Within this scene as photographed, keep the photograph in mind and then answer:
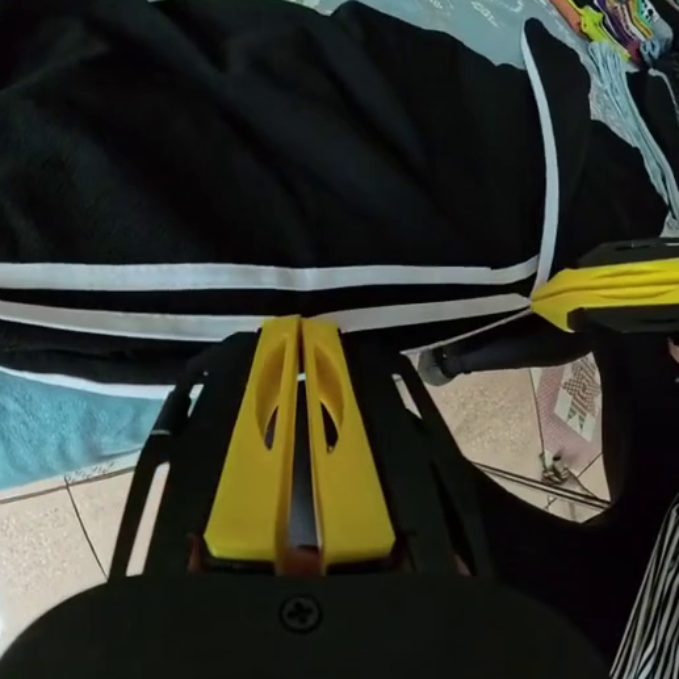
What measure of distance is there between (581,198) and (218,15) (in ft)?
1.64

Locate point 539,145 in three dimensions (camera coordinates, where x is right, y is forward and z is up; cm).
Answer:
(26.8, 41.2, 25.1)

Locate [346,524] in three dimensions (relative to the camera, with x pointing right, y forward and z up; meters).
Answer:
(0.002, 0.067, -0.036)

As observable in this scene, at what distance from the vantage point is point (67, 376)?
18.0cm

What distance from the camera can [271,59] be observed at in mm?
238

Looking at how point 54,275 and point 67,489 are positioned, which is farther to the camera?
point 67,489

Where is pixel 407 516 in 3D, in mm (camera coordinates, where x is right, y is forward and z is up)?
(14, 68, -35)

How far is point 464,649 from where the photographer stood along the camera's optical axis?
4.4 cm

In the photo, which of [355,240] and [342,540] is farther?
[355,240]

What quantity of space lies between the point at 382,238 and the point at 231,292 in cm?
12.9

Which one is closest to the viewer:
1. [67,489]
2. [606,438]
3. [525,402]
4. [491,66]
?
[491,66]

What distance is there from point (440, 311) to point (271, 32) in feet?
0.88

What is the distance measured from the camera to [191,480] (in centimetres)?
6.9

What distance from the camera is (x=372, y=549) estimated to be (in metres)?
0.06

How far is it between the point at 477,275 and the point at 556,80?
486mm

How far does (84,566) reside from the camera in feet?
2.38

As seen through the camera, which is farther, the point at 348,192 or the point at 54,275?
the point at 348,192

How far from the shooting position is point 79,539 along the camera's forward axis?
72.5 cm

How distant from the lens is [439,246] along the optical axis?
30.5 centimetres

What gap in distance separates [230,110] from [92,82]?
0.10 meters

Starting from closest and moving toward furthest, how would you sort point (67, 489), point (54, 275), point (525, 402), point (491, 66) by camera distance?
point (54, 275) < point (491, 66) < point (67, 489) < point (525, 402)

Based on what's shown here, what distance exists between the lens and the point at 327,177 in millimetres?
270

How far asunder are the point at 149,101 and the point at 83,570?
43.15 inches
